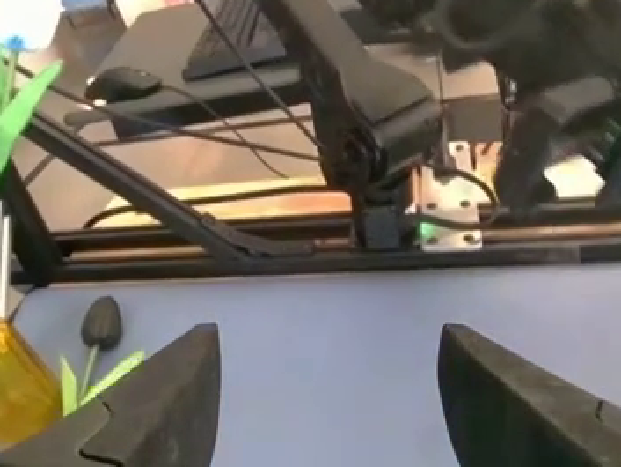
**In terms of distance to the camera, which is greater: point column 447, row 397 or point column 220, row 252?**
point column 220, row 252

**Range to point column 319, row 441? Say it as you would aloud.**
fifteen inches

**distance from camera to point column 210, row 219? Say it as you would aloud.**
twenty-one inches

**I'd like the distance from the camera to point column 504, row 20. Say it as you would aloud.**
twelve inches

**Report the depth value at point column 533, row 344. Say it as you would aloud.**
seventeen inches

**How much distance lies between point column 210, row 219 and point column 504, row 20, point to point? Say it as you would aloud.**
twelve inches

